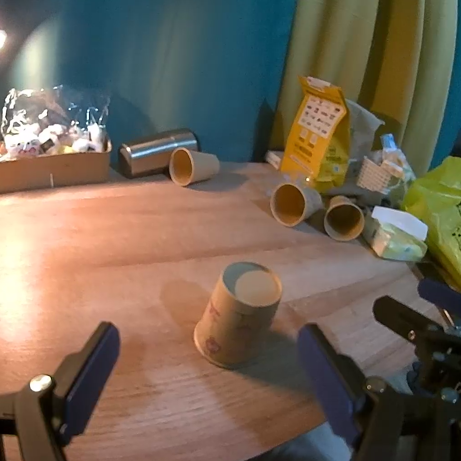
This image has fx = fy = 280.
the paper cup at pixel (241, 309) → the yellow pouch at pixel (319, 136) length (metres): 0.497
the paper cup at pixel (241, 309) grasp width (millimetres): 56
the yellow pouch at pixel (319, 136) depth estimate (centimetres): 53.7
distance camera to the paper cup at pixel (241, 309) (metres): 0.210
